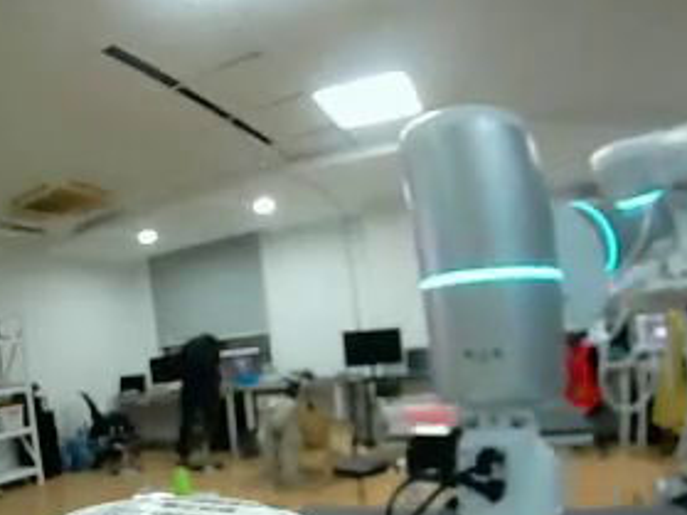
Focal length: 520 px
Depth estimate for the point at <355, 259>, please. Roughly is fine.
5.6 metres
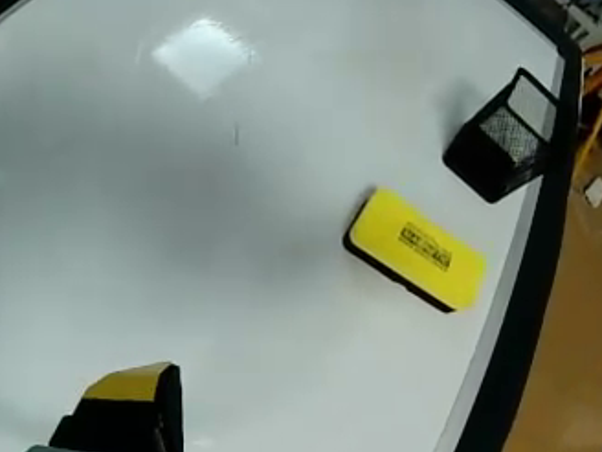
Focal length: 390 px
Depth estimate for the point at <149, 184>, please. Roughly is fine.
0.3 metres
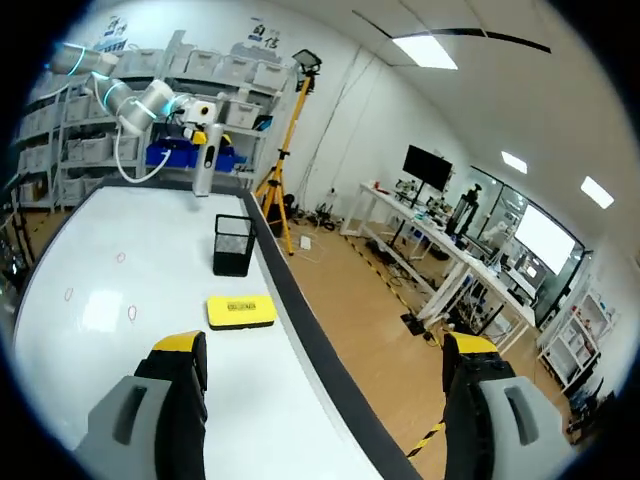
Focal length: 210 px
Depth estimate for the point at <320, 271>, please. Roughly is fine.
1.9 metres
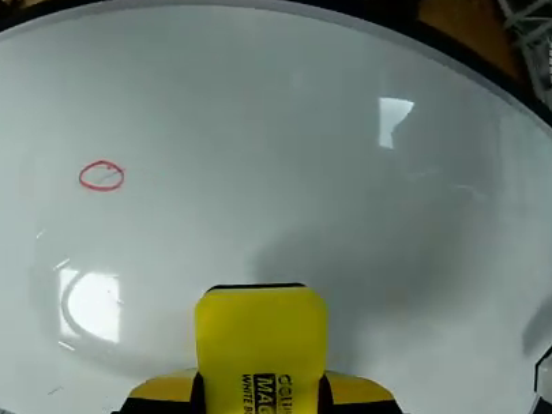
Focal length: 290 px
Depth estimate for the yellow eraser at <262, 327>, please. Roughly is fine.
0.1 metres
